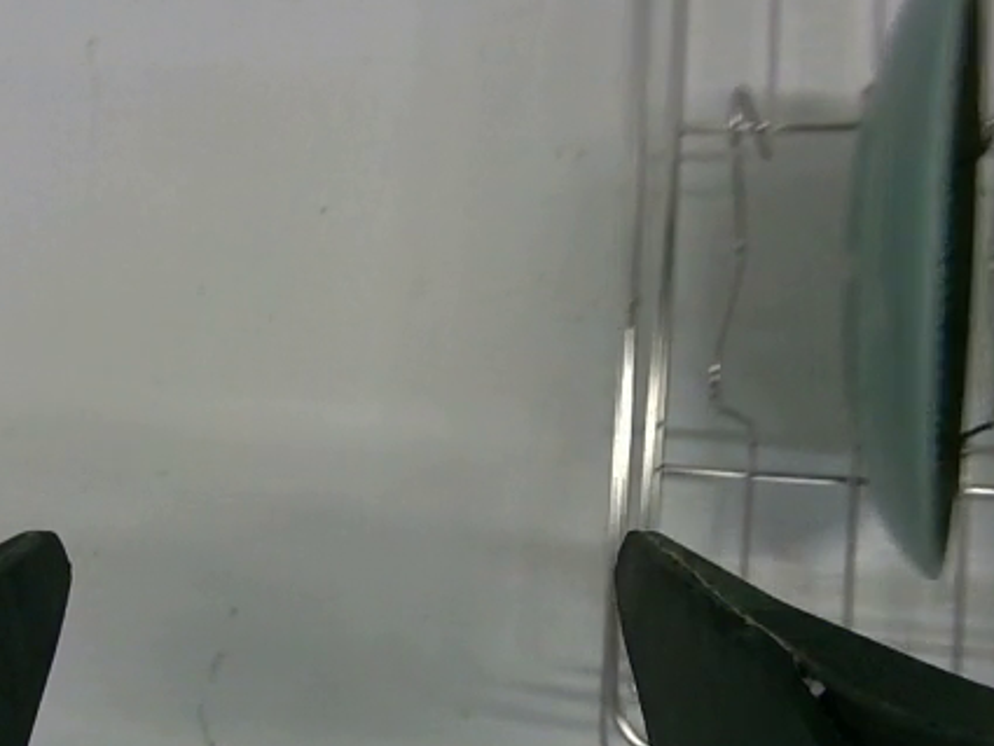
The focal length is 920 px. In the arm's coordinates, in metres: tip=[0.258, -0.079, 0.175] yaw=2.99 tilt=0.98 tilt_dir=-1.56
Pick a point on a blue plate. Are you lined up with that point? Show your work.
Blue plate: at (917, 153)
Where the gripper would land if lowered straight down: (476, 535)
Offset right in the picture ≈ 0.098 m
Offset up in the picture ≈ 0.071 m
Picture right, in the arm's axes = (cos(yaw), sin(yaw)) = (cos(2.99), sin(2.99)) = (-0.989, 0.151)
Picture up, in the arm's axes = (-sin(yaw), cos(yaw)) = (-0.151, -0.989)
Move = offset right · picture right + offset up · picture up = 0.098 · (-0.989, 0.151) + 0.071 · (-0.151, -0.989) = (-0.108, -0.055) m
New position = tip + move = (0.258, -0.079) + (-0.108, -0.055) = (0.150, -0.134) m
Length of the move = √((-0.108)² + (-0.055)²) = 0.121 m
Lined up (within 0.02 m)? 0.121 ≥ 0.02, so no
